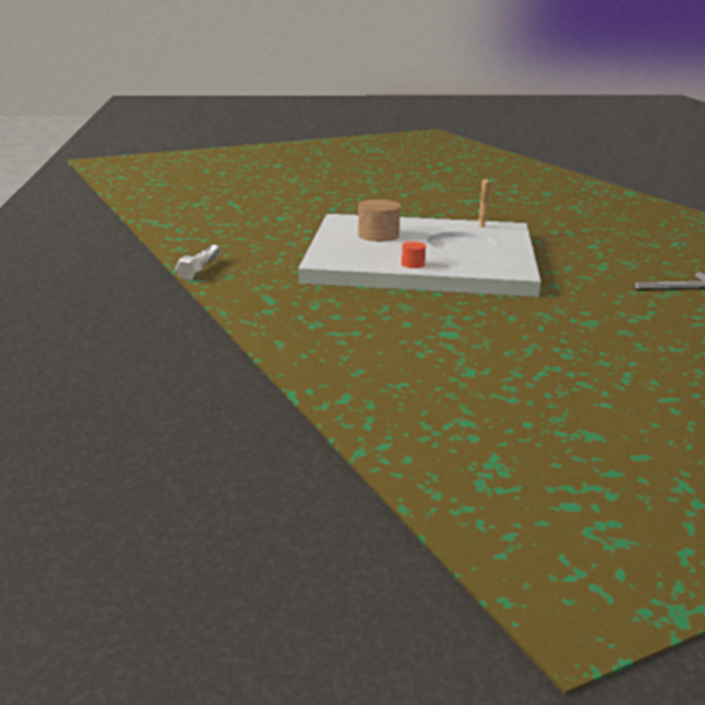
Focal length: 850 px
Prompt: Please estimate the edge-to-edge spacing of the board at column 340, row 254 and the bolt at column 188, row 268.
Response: 5.4 cm

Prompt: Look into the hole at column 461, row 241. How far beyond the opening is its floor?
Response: 0.4 cm

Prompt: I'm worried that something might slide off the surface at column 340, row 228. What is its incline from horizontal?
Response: 0 degrees

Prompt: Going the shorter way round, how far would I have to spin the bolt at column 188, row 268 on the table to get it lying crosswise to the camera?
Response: 73 degrees

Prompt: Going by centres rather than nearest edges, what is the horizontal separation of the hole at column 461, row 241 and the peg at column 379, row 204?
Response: 5.3 cm

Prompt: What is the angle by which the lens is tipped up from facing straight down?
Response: 65 degrees

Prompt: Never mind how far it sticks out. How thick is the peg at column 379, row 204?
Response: 2.7 cm

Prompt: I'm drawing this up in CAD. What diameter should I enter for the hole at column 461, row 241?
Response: 4.4 cm

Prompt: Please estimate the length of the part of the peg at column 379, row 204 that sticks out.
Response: 2.0 cm

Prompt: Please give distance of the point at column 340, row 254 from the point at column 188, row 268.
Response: 9.0 cm

